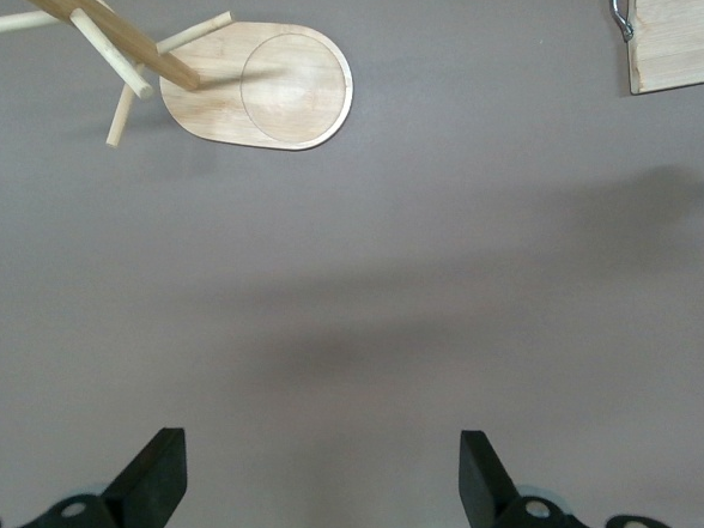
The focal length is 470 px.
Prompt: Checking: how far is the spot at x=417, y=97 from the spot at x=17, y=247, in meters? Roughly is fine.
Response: 0.51 meters

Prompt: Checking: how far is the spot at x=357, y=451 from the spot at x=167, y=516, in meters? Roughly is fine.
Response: 0.52 meters

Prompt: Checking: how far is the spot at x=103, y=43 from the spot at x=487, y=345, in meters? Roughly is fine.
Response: 0.51 meters

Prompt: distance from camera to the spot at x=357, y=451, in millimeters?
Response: 619 millimeters

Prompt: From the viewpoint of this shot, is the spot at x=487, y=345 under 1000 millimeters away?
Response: yep

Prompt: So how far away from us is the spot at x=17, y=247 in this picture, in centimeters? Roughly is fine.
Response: 56 centimeters

